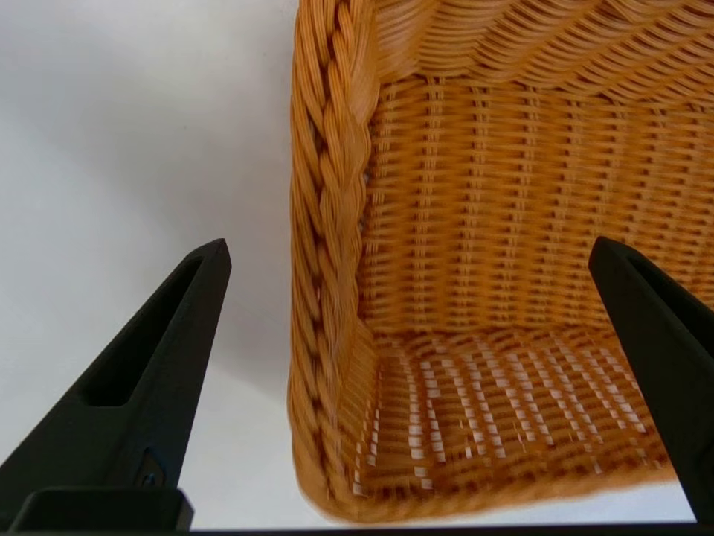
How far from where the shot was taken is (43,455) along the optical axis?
6.8 centimetres

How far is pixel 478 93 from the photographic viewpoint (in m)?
0.201

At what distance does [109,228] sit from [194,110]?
0.063 meters

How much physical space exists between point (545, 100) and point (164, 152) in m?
0.165

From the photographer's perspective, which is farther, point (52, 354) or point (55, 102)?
point (52, 354)

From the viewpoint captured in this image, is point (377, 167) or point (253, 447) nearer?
point (377, 167)

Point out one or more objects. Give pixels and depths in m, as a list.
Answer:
- orange-tan basket (539, 224): 0.223 m

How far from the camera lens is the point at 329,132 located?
0.436ft

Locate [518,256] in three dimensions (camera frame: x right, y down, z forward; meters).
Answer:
(0.077, -0.005, 0.227)

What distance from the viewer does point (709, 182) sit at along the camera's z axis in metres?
0.227

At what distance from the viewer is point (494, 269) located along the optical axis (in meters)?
0.227

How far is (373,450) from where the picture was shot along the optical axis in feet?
0.605

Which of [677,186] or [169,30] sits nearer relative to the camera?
[169,30]

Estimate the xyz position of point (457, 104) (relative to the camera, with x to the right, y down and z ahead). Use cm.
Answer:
(4.2, -6.9, 20.1)

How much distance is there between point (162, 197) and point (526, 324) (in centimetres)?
18.1

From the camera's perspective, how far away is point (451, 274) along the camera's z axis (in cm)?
22.6

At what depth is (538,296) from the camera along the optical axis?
0.764ft

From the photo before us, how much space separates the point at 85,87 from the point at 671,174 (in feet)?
0.859
